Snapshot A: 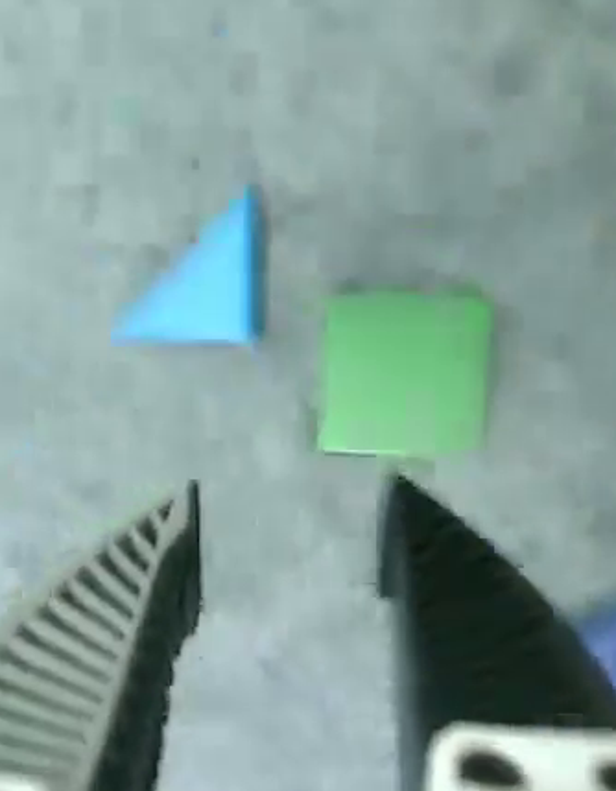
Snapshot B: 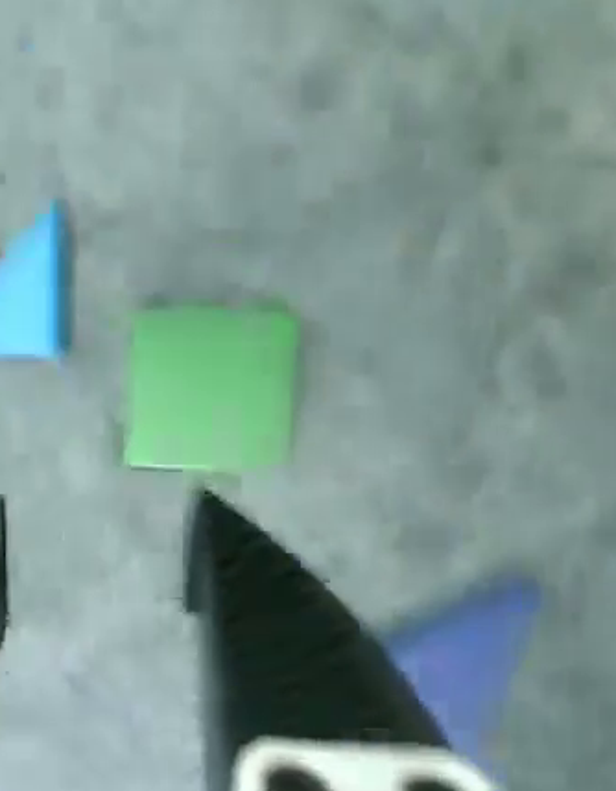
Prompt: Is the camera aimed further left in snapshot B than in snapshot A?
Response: no

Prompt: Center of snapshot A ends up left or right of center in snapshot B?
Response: left

